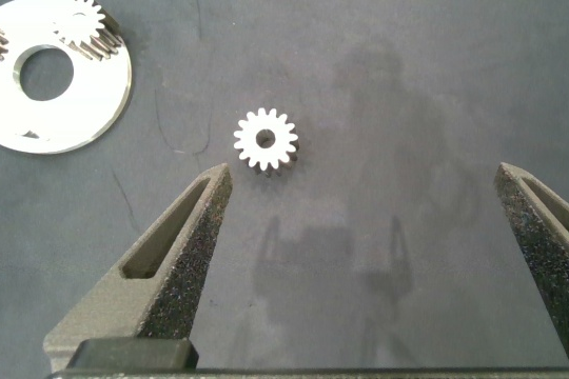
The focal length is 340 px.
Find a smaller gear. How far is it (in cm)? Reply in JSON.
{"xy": [267, 145], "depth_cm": 29.1}
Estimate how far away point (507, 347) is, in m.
0.291
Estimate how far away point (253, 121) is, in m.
0.272
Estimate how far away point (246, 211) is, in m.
0.293
